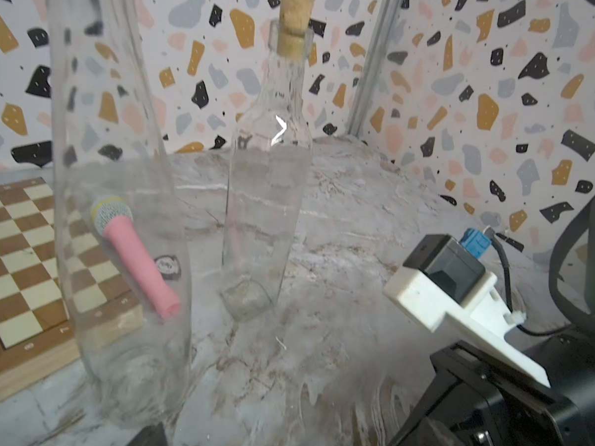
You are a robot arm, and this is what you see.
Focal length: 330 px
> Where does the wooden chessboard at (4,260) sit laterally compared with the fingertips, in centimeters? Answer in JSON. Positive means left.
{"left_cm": 28}
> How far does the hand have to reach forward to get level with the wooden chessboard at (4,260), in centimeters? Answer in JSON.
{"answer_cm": 22}
